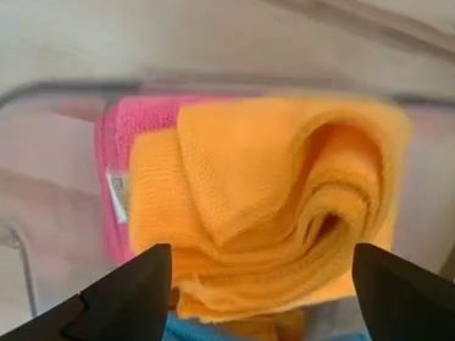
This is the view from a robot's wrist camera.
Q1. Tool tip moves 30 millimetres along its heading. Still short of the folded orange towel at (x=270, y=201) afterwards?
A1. Yes.

